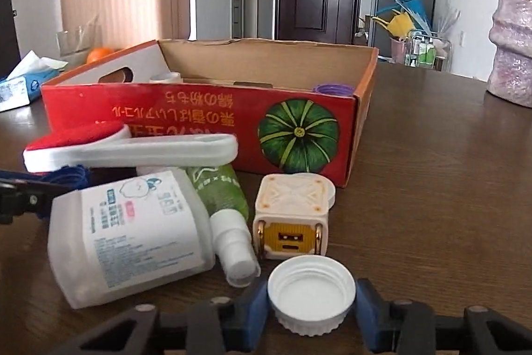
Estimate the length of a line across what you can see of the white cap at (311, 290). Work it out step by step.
Actual size ≈ 3.6 cm
Opposite edges: (311, 255), (311, 336)
Apparent size = 336 - 255 = 81 px
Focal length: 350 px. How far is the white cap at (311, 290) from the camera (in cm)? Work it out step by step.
Distance from the camera = focal length * actual size / apparent size = 350 * 3.6 / 81 = 15.6 cm
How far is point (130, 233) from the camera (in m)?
0.14
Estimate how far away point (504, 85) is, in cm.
53.2
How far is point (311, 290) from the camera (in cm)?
14.5
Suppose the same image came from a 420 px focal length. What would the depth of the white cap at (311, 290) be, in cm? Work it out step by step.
Distance from the camera = focal length * actual size / apparent size = 420 * 3.6 / 81 = 18.7 cm
